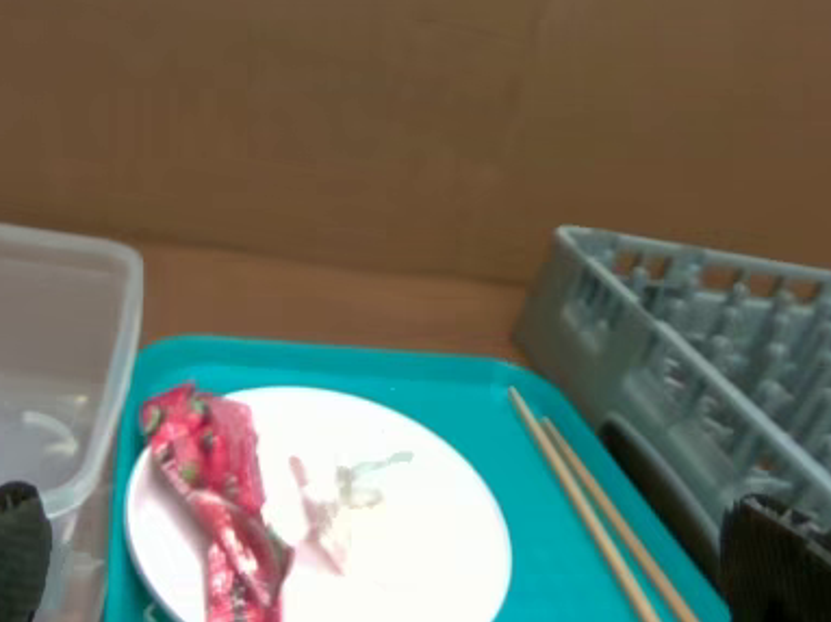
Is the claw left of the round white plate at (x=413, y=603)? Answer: yes
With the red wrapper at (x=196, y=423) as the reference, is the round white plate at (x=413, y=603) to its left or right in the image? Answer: right
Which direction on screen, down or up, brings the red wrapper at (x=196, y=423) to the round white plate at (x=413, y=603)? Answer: down
